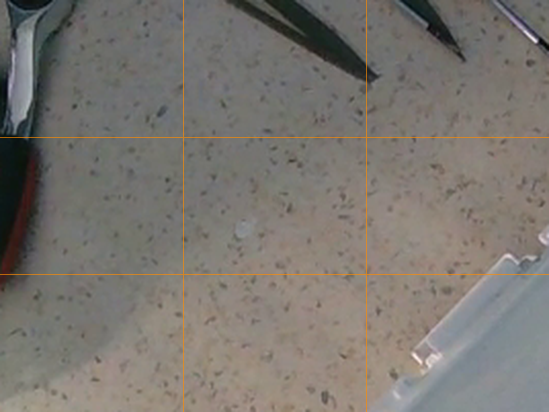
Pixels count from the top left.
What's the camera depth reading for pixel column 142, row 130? 0.343 metres
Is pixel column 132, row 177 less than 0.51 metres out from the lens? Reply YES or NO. YES
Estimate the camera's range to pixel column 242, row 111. 0.329 metres
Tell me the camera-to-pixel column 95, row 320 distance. 0.326 metres
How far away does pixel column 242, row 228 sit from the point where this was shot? 0.315 metres
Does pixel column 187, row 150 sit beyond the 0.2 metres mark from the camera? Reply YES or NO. YES
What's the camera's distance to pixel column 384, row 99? 0.309 metres
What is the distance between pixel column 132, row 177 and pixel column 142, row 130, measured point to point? 0.020 metres
